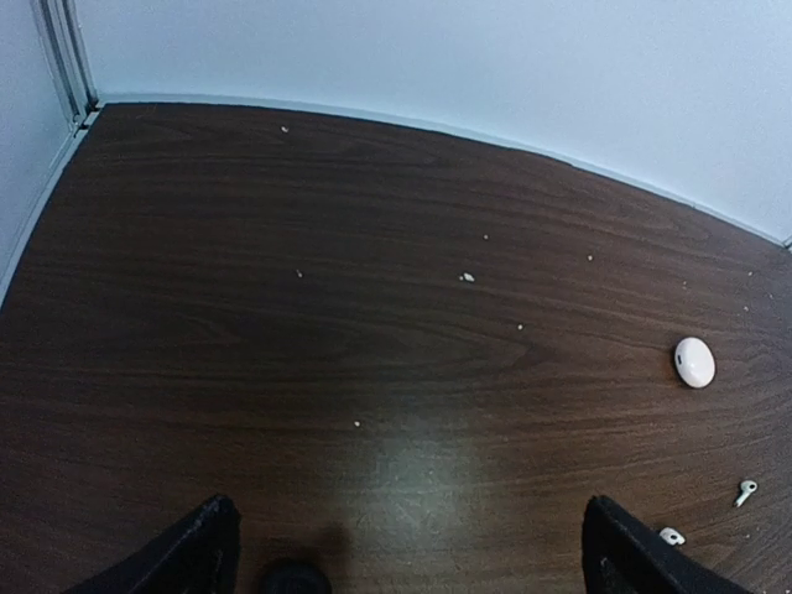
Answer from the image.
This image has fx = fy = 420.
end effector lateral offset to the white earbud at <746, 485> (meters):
0.33 to the right
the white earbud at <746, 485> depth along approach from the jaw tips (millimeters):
131
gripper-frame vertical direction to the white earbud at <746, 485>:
down
